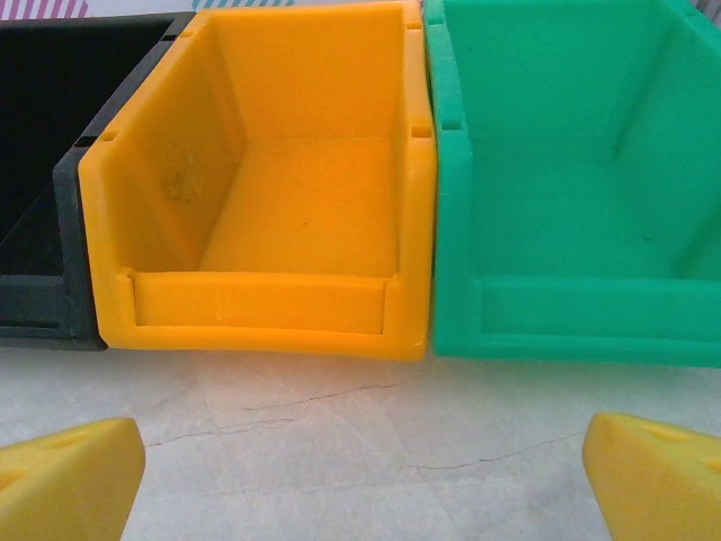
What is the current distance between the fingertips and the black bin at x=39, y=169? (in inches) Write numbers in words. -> eleven inches
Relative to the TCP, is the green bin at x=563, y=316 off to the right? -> yes
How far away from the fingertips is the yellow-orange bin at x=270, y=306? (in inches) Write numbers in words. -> three inches
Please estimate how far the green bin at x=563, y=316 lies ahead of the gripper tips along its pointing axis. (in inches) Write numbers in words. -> two inches
